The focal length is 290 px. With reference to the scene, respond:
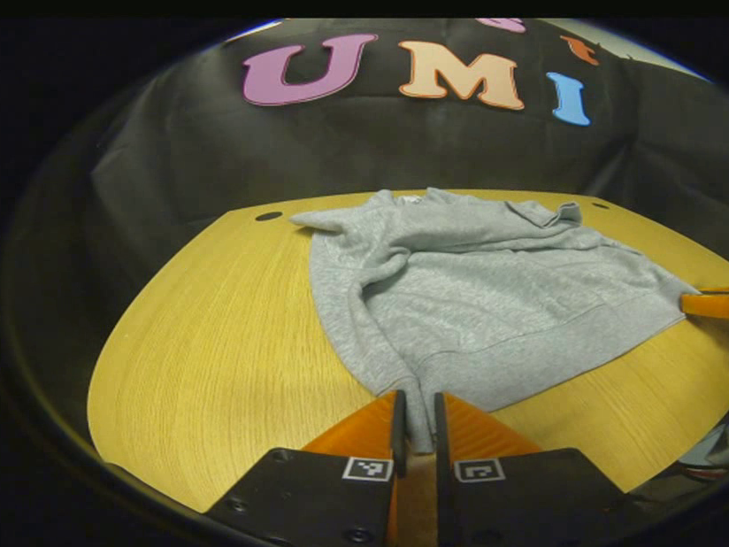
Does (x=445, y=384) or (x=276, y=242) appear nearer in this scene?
(x=445, y=384)

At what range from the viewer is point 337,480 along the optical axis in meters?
0.06

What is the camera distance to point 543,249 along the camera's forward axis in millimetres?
308

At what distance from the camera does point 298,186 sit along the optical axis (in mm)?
662

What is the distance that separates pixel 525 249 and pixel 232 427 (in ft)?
1.18

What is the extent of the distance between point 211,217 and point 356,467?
2.472 feet

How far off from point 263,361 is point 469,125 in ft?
2.48

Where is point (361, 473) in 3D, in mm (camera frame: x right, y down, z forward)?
(-5, 65, 63)

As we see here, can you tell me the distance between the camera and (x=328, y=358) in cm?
18.8

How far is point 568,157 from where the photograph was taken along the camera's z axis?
2.003 ft

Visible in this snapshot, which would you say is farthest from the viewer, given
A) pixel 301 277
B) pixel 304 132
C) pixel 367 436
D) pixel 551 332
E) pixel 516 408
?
pixel 304 132

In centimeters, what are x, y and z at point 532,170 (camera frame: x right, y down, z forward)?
(46.7, -36.0, 67.3)

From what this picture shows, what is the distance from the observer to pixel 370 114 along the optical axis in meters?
0.58

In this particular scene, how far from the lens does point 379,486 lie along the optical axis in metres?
0.06

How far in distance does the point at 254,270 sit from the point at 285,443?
24.4cm

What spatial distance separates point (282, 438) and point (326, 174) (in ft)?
2.13

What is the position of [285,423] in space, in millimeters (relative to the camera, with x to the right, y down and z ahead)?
(-51, 95, 138)

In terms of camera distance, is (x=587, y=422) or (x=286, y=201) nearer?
(x=587, y=422)

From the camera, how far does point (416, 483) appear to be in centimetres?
9.4

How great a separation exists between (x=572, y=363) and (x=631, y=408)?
0.06m

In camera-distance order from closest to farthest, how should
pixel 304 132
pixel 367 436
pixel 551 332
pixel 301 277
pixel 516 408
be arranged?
1. pixel 367 436
2. pixel 516 408
3. pixel 551 332
4. pixel 301 277
5. pixel 304 132

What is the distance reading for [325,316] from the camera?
0.739 ft

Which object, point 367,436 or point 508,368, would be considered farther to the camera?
point 508,368
